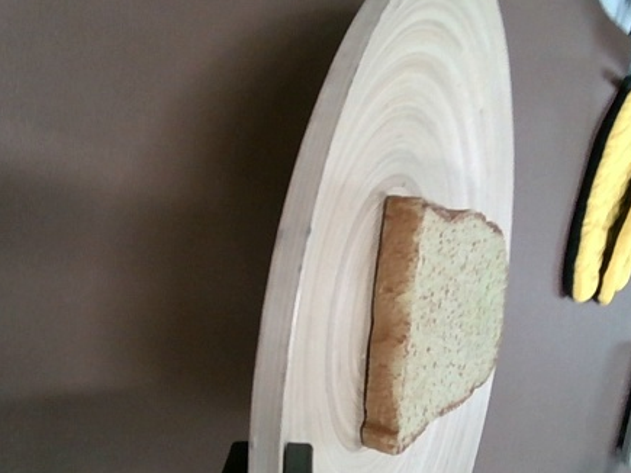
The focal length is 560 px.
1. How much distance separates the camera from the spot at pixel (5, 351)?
16.6 cm
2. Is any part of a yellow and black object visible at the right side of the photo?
Yes, it is partly visible.
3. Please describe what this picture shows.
A slice of bread rests on a pale round wooden plate or board above a brownish surface, with a yellow and black object partly visible at the right and dark gripper tips at the bottom edge.
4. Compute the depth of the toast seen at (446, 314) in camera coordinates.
27.8 cm
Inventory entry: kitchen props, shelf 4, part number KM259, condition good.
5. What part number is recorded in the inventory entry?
The recorded part number is KM259.
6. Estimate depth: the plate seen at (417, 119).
26.3 cm
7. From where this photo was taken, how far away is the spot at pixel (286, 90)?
24.4 cm
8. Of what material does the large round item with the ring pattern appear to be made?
It appears to be made of wood.
